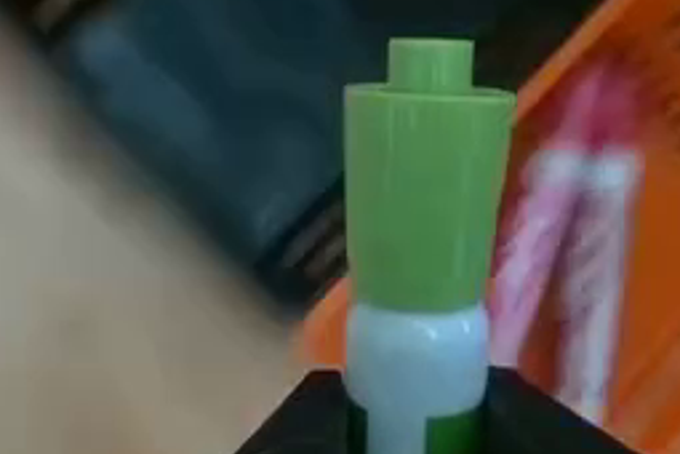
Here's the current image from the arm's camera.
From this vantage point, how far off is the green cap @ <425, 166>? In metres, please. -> roughly 0.087 metres
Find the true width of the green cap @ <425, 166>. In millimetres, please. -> roughly 16 millimetres
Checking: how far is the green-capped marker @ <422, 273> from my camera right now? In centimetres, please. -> roughly 9.0 centimetres
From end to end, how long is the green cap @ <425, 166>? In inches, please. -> roughly 1.1 inches
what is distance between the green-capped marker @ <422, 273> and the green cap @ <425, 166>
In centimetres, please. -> roughly 1.1 centimetres
